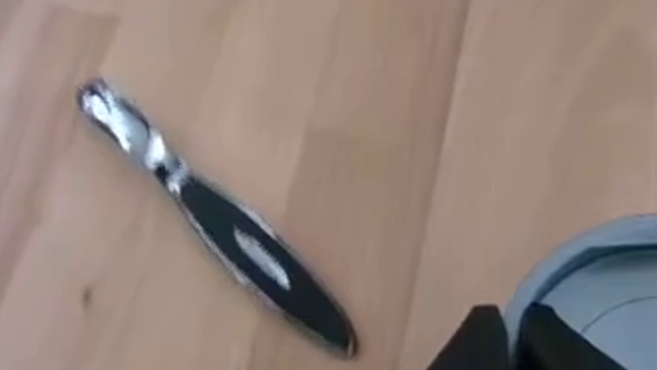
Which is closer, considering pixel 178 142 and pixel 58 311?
pixel 58 311

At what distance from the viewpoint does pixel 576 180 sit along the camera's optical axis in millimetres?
204

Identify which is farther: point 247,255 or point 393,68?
point 393,68

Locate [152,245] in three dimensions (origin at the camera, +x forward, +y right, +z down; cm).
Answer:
(26.1, -6.5, 2.4)

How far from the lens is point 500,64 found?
0.749 ft

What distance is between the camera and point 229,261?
242 millimetres

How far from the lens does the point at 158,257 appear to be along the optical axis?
25.8 cm

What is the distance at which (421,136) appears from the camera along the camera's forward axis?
26.9 centimetres

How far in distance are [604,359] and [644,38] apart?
0.611 feet

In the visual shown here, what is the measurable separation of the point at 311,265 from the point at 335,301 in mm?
20

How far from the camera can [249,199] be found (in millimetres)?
266

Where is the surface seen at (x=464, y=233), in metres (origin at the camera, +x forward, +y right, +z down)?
(0.200, 0.043, 0.015)

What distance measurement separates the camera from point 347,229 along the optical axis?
10.02 inches

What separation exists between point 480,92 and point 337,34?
95 millimetres

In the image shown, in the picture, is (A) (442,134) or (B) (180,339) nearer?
(A) (442,134)

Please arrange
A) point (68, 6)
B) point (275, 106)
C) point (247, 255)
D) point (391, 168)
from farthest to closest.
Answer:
point (68, 6) > point (275, 106) > point (391, 168) > point (247, 255)

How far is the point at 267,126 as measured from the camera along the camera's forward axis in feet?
0.921

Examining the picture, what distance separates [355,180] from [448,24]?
3.49 inches

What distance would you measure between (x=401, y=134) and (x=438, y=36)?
0.176 feet

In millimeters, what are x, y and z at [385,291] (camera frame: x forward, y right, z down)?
(241, 22, 40)

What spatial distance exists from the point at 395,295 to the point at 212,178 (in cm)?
8.9

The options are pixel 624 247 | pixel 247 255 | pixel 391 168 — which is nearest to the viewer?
pixel 624 247

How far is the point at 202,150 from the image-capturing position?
279 mm
